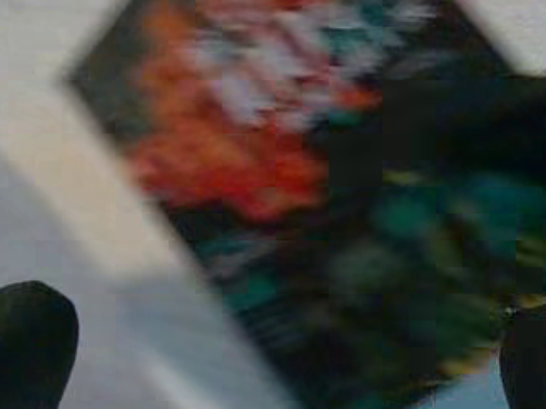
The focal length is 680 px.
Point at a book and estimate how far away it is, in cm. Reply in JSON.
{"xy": [234, 84], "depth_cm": 28.0}
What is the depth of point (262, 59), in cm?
27.2
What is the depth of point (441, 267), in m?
0.257
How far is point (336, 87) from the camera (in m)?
0.260
